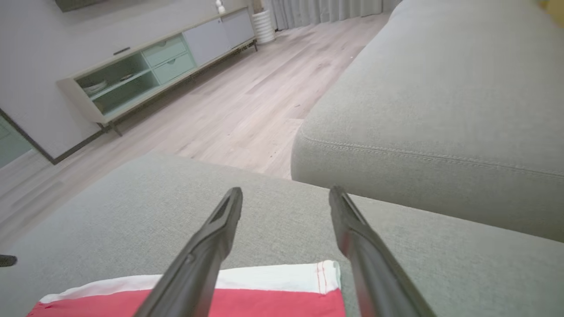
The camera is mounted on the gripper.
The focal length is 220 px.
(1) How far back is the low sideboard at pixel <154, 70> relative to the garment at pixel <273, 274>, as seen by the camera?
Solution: 1.678 m
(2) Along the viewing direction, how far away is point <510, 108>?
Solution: 0.329 m
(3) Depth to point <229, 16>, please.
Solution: 2.369 m
